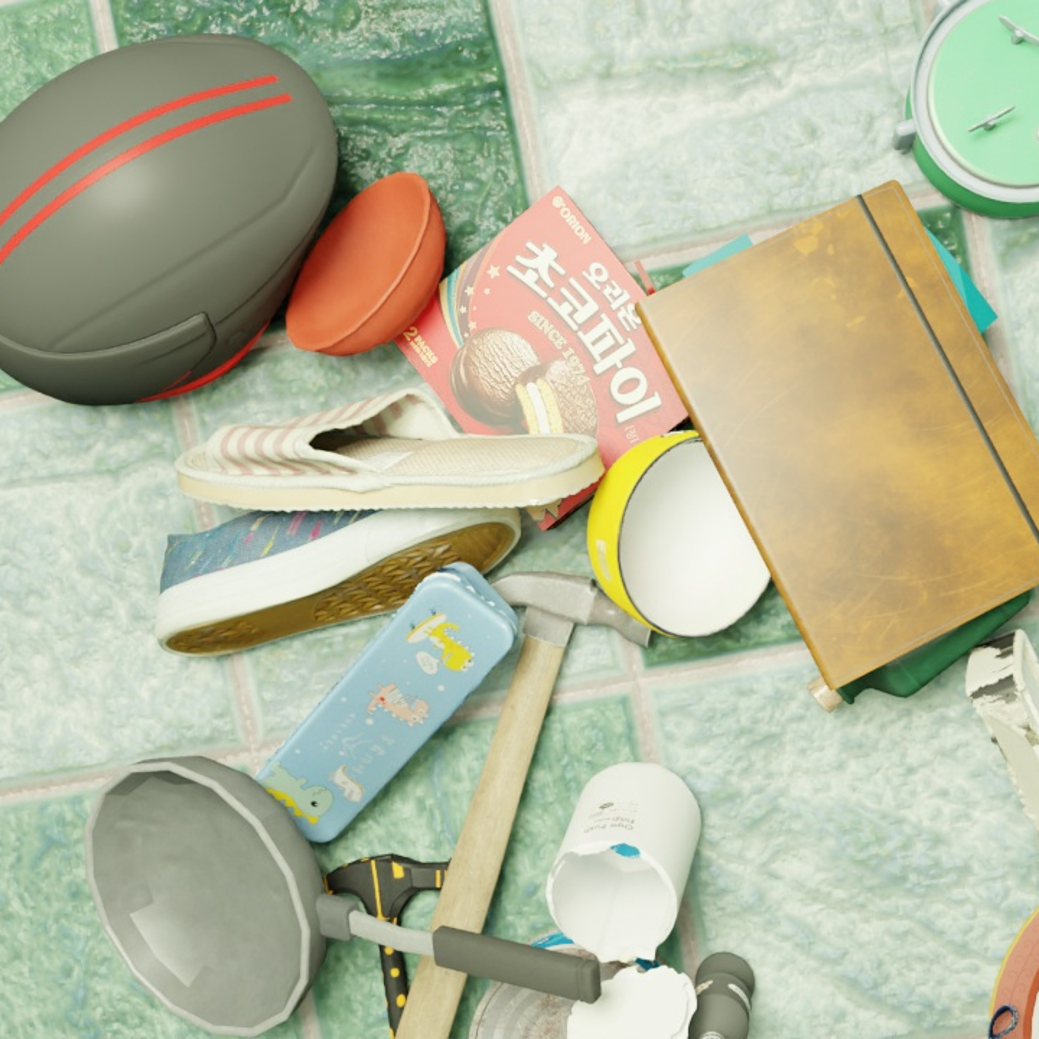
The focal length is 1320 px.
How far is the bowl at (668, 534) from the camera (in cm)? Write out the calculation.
Opposite edges: (623, 454), (716, 633)
Real size parallel to the image plane ~ 11.6 cm
Apparent size = sqrt((716 - 623)**2 + (633 - 454)**2) = 202 px
Depth = focal length * real size / apparent size = 1320 * 11.6 / 202 = 75.8 cm
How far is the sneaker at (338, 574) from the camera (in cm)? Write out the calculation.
Opposite edges: (156, 606), (520, 512)
Real size parallel to the image plane ~ 22.6 cm
Apparent size = sqrt((520 - 156)**2 + (606 - 512)**2) = 376 px
Depth = focal length * real size / apparent size = 1320 * 22.6 / 376 = 79.3 cm
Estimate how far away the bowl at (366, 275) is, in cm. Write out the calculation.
Opposite edges: (429, 187), (295, 347)
Real size parallel to the image plane ~ 12.2 cm
Apparent size = sqrt((429 - 295)**2 + (347 - 187)**2) = 209 px
Depth = focal length * real size / apparent size = 1320 * 12.2 / 209 = 77.1 cm
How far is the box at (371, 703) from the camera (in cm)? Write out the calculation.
Opposite edges: (491, 584), (288, 812)
Real size parallel to the image plane ~ 17.9 cm
Apparent size = sqrt((491 - 288)**2 + (812 - 584)**2) = 305 px
Depth = focal length * real size / apparent size = 1320 * 17.9 / 305 = 77.5 cm
